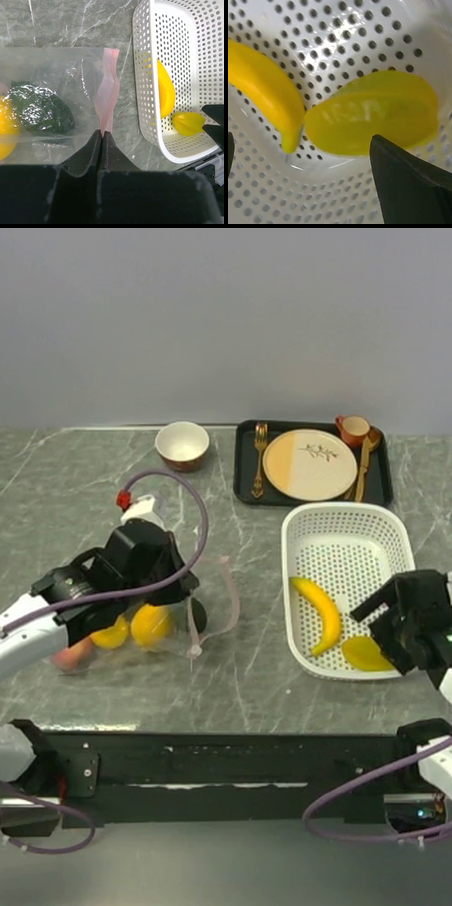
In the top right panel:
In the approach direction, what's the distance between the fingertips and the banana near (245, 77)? 70mm ahead.
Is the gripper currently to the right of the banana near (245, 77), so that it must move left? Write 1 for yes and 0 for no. 1
